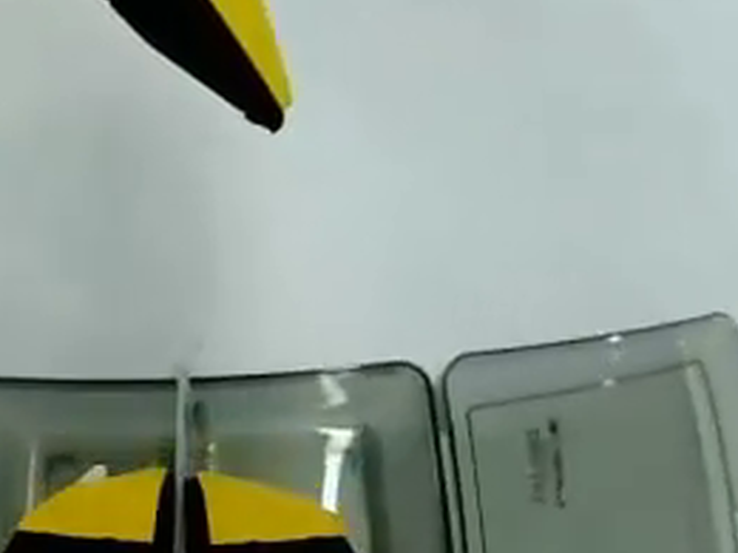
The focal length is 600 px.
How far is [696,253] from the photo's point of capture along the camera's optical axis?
0.234 metres

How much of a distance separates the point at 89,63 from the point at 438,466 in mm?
223

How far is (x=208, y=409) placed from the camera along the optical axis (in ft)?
0.492

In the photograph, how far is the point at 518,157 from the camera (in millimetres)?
243

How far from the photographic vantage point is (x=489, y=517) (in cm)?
14.5

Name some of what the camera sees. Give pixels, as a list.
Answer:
- clear divider (183,435)

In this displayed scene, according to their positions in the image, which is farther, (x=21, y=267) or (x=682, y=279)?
(x=682, y=279)

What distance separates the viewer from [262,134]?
0.230 meters

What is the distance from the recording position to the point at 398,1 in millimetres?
283

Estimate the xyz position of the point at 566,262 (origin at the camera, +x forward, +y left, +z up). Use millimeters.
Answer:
(221, -76, 4)

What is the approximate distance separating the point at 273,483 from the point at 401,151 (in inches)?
5.28

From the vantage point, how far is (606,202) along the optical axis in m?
0.239

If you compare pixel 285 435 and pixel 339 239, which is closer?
pixel 285 435

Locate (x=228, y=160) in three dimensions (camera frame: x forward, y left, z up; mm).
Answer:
(221, 53, 44)

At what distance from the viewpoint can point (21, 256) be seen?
188 millimetres

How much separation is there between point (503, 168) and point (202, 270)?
126 mm

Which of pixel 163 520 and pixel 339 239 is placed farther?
pixel 339 239
